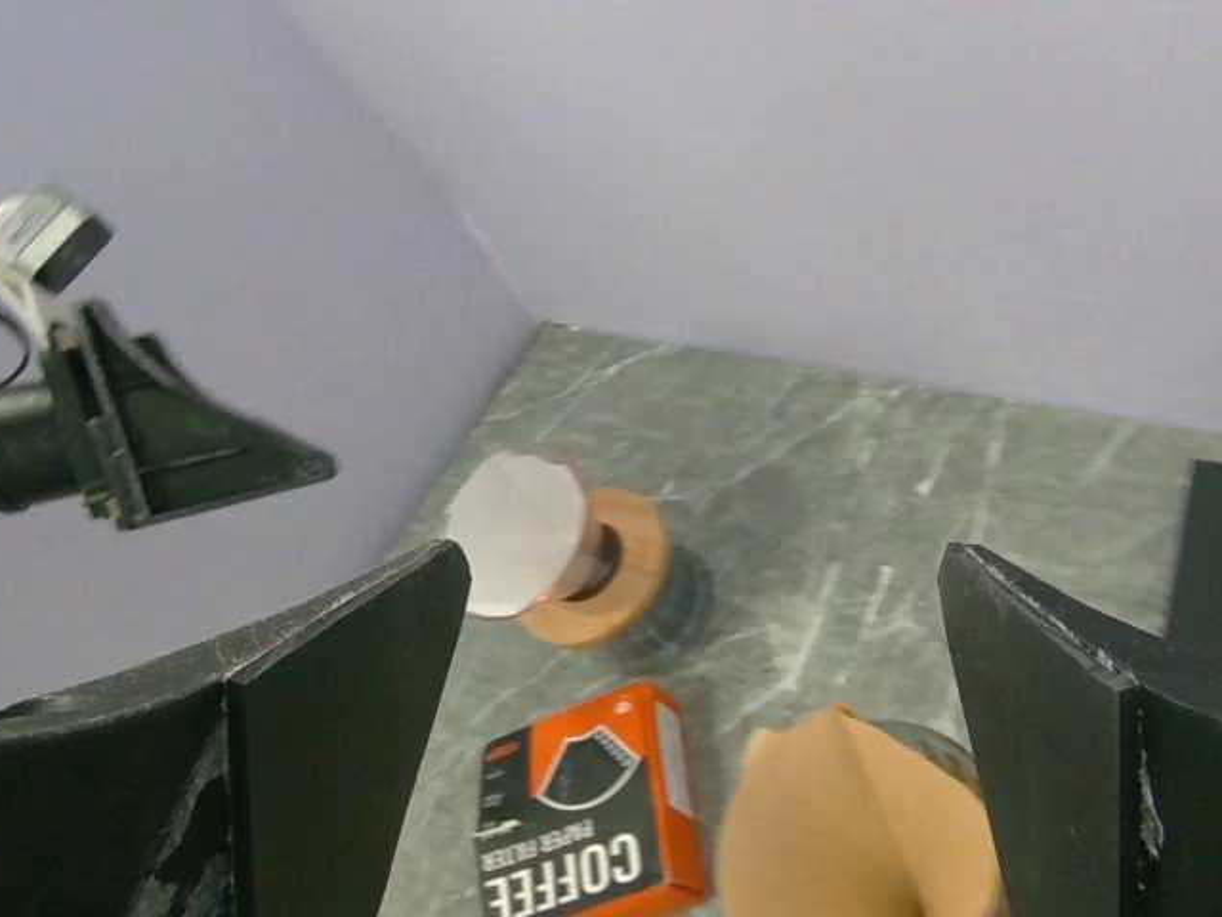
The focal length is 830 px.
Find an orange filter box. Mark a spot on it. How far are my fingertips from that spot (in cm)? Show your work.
Where the fingertips would meet: pixel (702, 559), depth ≈ 14.9 cm
Orange filter box: pixel (587, 841), depth ≈ 52.0 cm
Forward = object depth - fingertip depth = 52.0 - 14.9 = 37.1 cm
Right of the fingertips ≈ -8.7 cm
Down from the fingertips ≈ 22.5 cm
Total distance = √(forward² + right² + down²) = √(37.1² + (-8.7)² + 22.5²) = 44.3 cm
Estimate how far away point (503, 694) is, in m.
0.68
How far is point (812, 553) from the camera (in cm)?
63.5
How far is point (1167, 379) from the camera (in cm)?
54.6
